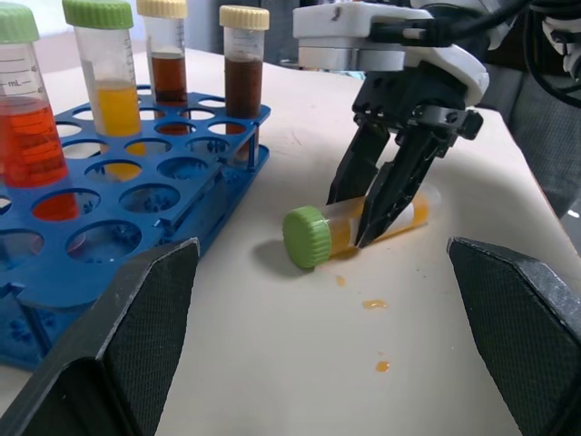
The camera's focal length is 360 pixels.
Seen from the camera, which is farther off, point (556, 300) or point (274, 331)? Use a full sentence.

Of point (556, 300) and point (274, 331), the camera is farther from point (274, 331).

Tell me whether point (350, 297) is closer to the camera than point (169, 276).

No.

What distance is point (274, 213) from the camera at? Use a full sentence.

Seen from the camera, point (274, 213) lies at a depth of 25.8 cm.

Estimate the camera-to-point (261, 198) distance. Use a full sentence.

Measured from the camera, point (261, 198) is 27.3 cm away.

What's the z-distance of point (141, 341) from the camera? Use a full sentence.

Point (141, 341) appears at a camera distance of 6.5 cm.

